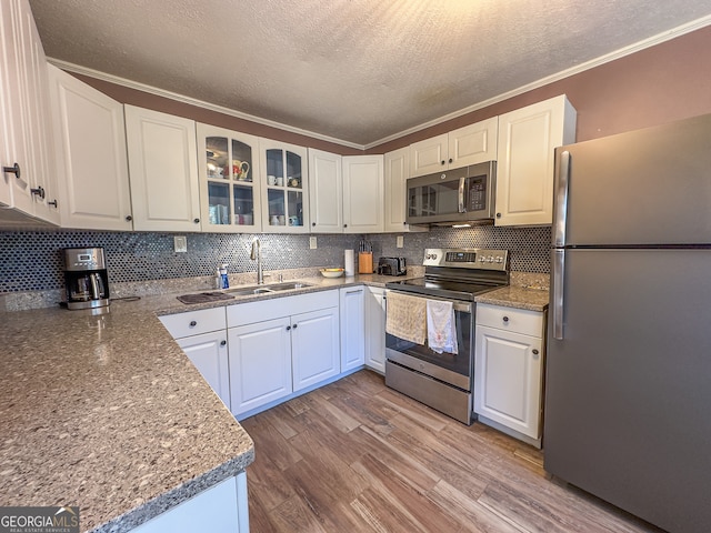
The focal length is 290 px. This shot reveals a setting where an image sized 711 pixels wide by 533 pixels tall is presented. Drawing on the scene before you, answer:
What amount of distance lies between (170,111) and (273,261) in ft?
4.42

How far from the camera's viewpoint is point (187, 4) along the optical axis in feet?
4.33

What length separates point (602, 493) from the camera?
52.9 inches

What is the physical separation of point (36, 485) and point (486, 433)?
6.86 feet

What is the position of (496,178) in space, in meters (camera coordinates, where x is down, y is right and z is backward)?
(-0.61, 0.97, -2.02)

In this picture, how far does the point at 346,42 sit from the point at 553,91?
4.72ft

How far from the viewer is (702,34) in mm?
1479

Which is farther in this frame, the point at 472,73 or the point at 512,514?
the point at 472,73

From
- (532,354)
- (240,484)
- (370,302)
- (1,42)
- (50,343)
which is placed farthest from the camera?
(370,302)

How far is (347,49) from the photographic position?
5.35ft

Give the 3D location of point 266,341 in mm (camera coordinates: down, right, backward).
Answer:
(536, -640, -2092)

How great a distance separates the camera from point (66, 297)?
1789mm

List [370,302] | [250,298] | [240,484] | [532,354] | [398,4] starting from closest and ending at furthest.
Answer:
[240,484] < [398,4] < [532,354] < [250,298] < [370,302]

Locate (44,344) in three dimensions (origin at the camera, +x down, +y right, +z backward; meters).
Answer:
(0.28, -1.13, -1.06)

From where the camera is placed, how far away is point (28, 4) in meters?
1.08

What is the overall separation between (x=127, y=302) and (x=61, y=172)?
2.55ft

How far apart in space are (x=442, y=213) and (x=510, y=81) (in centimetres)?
97

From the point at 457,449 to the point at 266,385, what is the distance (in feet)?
4.34

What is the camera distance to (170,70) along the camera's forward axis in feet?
5.92

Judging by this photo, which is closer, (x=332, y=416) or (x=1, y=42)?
(x=1, y=42)

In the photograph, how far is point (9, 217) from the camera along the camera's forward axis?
0.93 m

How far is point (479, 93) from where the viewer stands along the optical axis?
2.15 metres

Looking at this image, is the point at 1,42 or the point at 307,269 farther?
the point at 307,269
